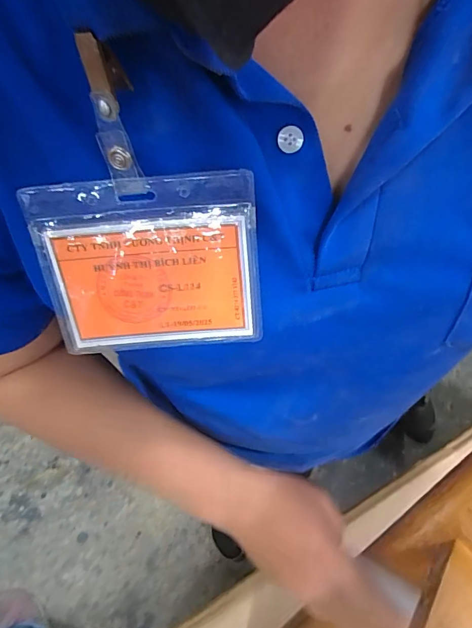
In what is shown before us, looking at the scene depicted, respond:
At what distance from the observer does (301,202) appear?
0.637 ft

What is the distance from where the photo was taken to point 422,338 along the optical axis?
9.23 inches

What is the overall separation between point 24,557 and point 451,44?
1.444m

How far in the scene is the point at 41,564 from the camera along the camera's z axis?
1133 millimetres

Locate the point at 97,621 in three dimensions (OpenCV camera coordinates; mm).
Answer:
(-360, 800, 1054)

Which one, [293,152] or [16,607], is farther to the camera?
[16,607]

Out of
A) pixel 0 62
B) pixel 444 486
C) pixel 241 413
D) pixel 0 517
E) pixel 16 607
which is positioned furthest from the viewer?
pixel 0 517

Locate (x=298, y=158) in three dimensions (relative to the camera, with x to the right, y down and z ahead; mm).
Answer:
(29, -72, 187)

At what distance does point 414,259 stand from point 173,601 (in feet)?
3.950

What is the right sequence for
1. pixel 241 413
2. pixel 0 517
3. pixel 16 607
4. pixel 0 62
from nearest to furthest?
pixel 0 62 < pixel 241 413 < pixel 16 607 < pixel 0 517

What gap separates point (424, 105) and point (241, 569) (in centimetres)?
119.6

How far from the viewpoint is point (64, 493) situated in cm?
123.1

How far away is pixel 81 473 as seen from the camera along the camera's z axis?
1.257 meters

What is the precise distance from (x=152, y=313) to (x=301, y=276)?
77mm

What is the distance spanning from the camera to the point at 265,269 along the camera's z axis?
0.195 metres

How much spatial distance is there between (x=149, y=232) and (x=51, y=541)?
129.6 centimetres

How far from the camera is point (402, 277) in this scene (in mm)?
207

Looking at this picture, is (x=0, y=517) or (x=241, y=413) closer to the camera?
(x=241, y=413)

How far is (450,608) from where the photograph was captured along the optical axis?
216 mm

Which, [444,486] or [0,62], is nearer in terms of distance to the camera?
[0,62]

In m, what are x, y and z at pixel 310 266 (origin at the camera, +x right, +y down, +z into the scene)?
(0.037, -0.024, 0.204)

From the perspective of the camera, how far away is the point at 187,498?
31.6cm

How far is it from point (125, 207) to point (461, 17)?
0.146 m
